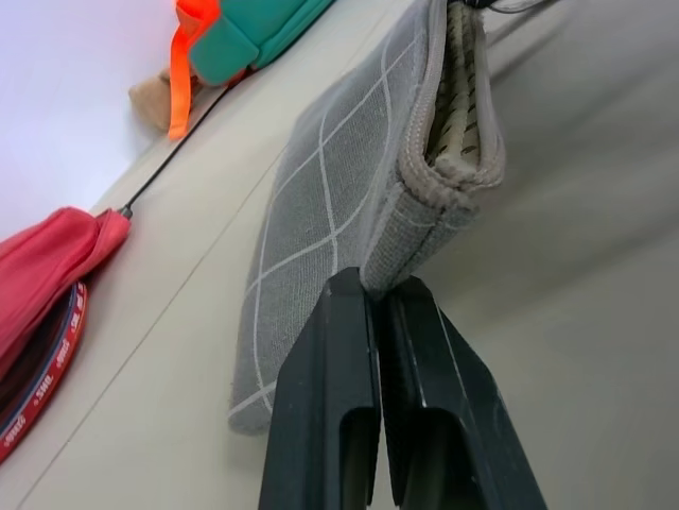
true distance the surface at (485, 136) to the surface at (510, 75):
5.7 inches
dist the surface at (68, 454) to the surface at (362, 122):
9.1 inches
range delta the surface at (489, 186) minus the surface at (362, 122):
-3.4 inches
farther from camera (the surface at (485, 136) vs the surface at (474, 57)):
The surface at (474, 57)
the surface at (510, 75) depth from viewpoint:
7.4 inches
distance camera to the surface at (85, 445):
8.7 inches
